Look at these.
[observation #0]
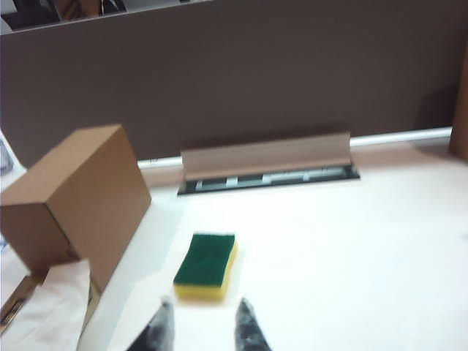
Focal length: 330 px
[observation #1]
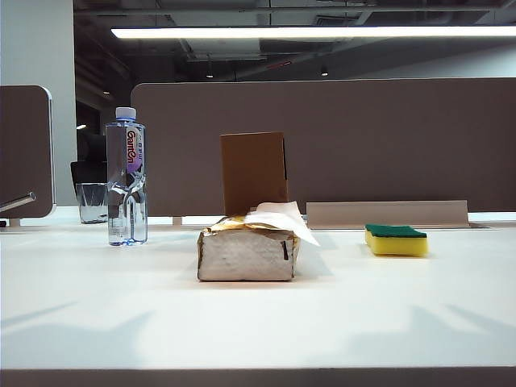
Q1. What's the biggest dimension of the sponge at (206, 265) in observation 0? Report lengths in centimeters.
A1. Around 10.3 cm.

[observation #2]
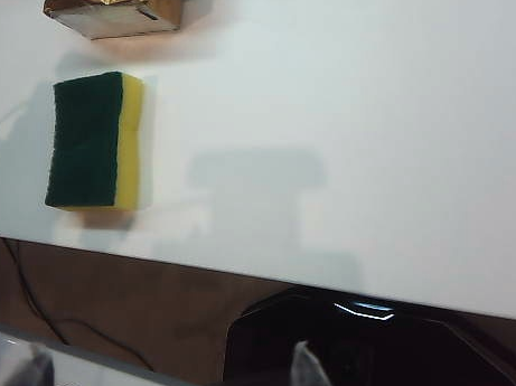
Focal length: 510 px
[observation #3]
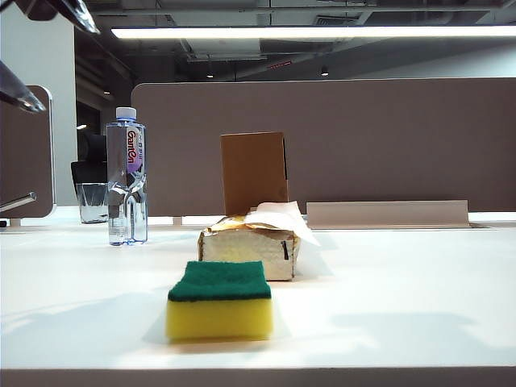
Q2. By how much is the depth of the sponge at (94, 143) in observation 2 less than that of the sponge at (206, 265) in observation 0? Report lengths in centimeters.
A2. 8.8 cm.

